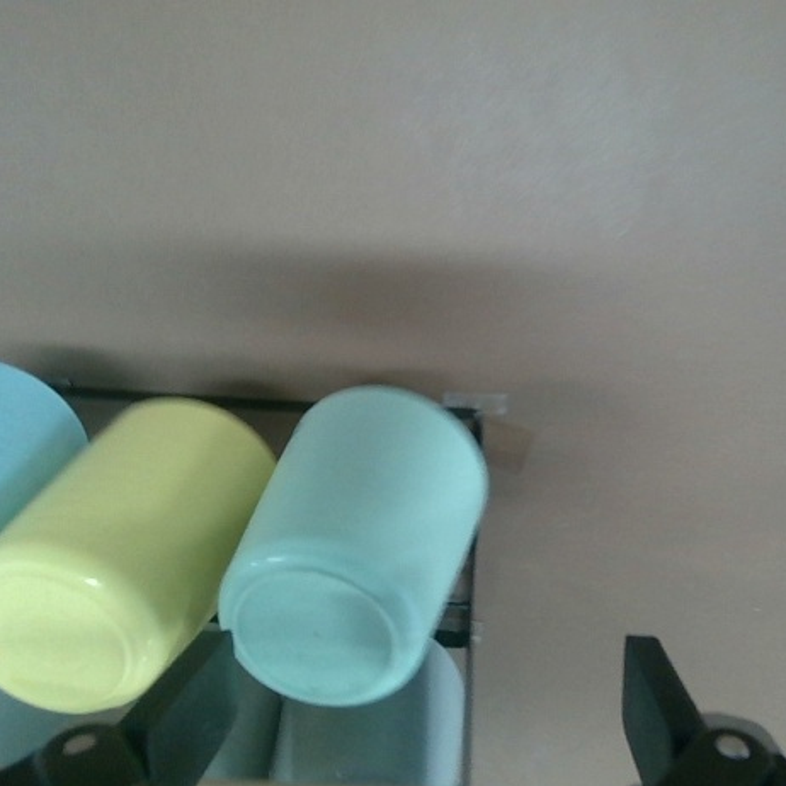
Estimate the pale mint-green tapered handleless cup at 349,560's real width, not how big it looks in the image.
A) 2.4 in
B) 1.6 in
A) 2.4 in
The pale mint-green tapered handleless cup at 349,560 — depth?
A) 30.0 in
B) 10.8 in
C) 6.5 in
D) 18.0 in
C) 6.5 in
